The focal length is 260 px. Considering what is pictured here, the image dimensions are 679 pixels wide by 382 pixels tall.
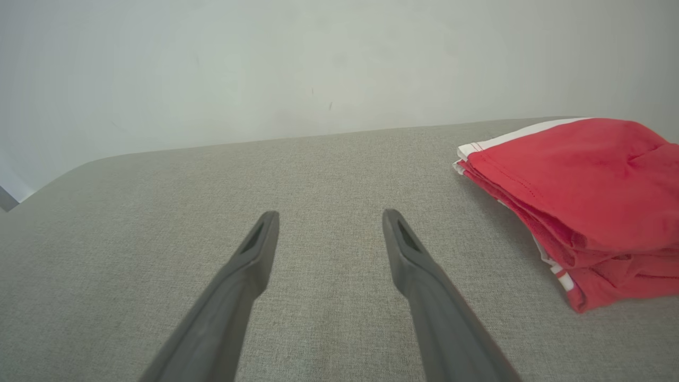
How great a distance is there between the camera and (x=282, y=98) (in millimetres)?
571

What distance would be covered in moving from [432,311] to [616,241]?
0.530 ft

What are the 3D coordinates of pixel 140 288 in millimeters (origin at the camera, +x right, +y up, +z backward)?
(-185, -72, -235)

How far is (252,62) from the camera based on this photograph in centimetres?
53.3

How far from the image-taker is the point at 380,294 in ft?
0.65

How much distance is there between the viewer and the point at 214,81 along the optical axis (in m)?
0.56

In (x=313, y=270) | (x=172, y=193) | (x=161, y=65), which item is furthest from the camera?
(x=161, y=65)

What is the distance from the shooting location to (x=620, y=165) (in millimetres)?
187

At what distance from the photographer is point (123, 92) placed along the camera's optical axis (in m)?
0.60

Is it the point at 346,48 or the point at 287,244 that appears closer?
the point at 287,244

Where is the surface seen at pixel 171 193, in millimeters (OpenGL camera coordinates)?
(-226, 23, -343)

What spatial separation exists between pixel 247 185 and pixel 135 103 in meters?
0.53

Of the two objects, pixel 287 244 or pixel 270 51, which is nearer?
pixel 287 244

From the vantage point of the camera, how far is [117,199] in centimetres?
35.5

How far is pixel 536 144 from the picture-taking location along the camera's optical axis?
8.74 inches

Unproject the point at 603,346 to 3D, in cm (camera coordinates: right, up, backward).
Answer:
(16.5, -8.5, -15.2)

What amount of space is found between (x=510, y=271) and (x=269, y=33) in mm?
564

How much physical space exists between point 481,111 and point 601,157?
0.39 m

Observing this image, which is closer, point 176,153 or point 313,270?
point 313,270

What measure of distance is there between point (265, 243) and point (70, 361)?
0.25 m

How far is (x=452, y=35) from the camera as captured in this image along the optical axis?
464 mm

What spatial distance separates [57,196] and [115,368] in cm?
39.6

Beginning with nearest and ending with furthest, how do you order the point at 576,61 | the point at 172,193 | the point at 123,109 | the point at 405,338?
the point at 405,338 < the point at 172,193 < the point at 576,61 < the point at 123,109
